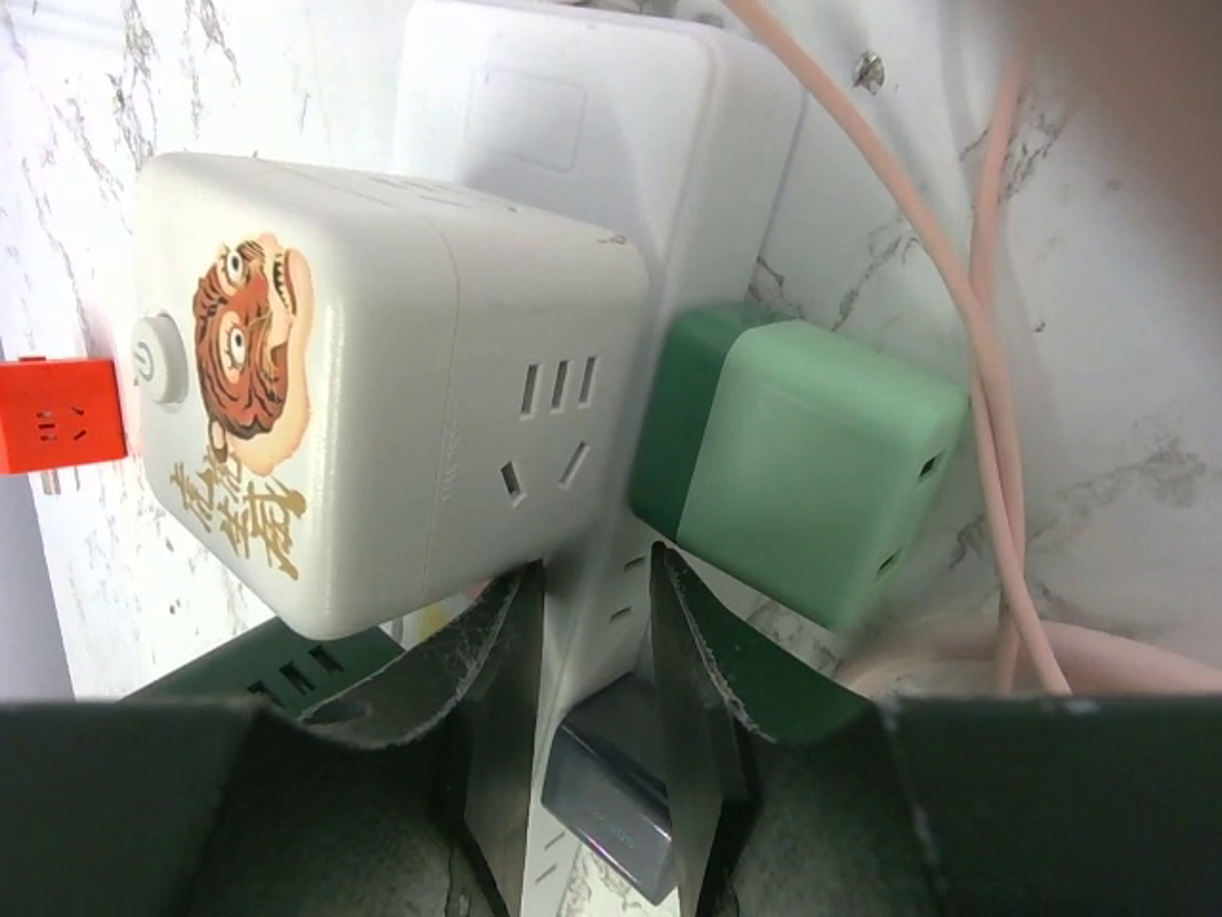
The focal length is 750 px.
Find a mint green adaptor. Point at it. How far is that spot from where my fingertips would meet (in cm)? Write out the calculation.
Where the fingertips would meet: at (598, 564), depth ≈ 14.9 cm
Mint green adaptor: at (804, 459), depth ≈ 11.3 cm
Forward = object depth - fingertip depth = 11.3 - 14.9 = -3.6 cm
Right of the fingertips ≈ 3.2 cm
Down from the fingertips ≈ -2.1 cm
Distance = √(forward² + right² + down²) = √((-3.6)² + 3.2² + (-2.1)²) = 5.3 cm
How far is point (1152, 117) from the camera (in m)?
0.100
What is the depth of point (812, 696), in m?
0.077
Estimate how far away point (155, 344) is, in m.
0.104
